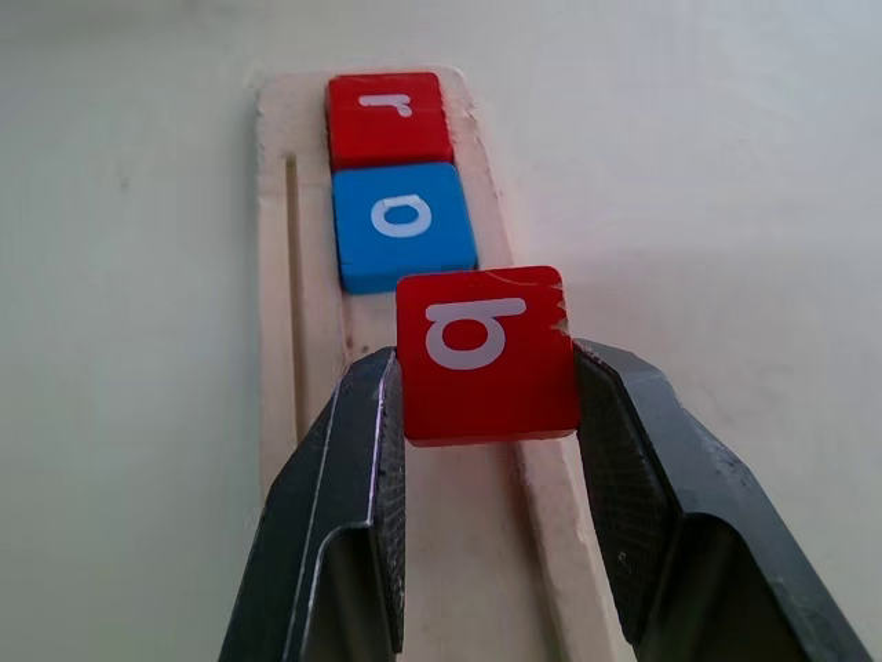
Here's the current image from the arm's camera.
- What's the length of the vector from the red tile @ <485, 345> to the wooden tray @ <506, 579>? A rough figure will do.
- About 0.04m apart.
